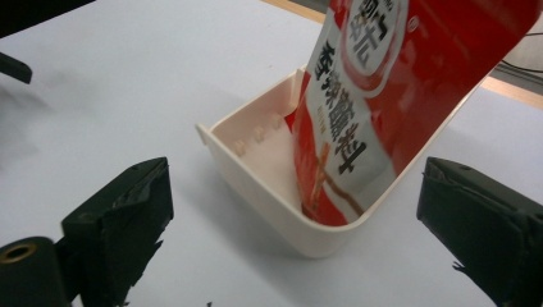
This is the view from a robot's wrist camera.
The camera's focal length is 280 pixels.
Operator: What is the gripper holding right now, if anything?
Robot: Nothing
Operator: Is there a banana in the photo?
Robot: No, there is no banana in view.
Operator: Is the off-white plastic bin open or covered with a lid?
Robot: The bin is open at the top, with no lid on it.
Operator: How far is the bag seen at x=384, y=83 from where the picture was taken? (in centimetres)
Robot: 12.9 centimetres
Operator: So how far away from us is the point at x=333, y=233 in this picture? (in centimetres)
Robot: 14.6 centimetres
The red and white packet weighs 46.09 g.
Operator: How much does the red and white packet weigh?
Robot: 46.09 g
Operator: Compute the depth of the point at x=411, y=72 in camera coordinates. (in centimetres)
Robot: 11.0 centimetres
